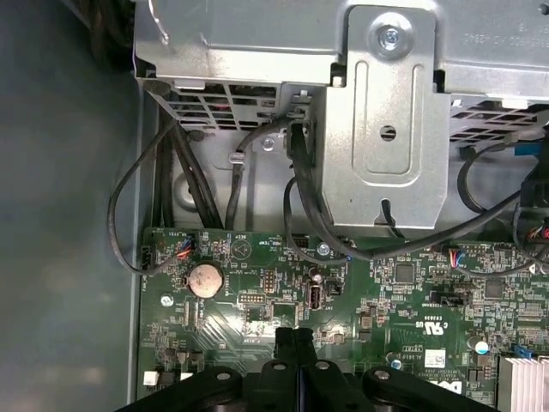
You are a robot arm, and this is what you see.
Input: Can you tell how far pixel (x=68, y=226) is from the camera?
Output: 0.129 m.
Input: What's the camera's distance to pixel (x=296, y=117)?
Output: 0.169 m.
Input: What's the depth of pixel (x=296, y=113) in this frame?
Output: 0.164 m.
Input: Please give distance of pixel (x=224, y=272) from pixel (x=71, y=275).
Output: 0.091 m.
Input: Range to pixel (x=224, y=272)?
Output: 0.209 m.
Input: For this image, determine the depth of pixel (x=71, y=275).
Output: 0.133 m.
Input: How far into the scene is pixel (x=336, y=84), counting from the camera?
Output: 0.131 m.
Input: Pixel (x=397, y=88) closer than 0.1 m to the lens?
Output: No.
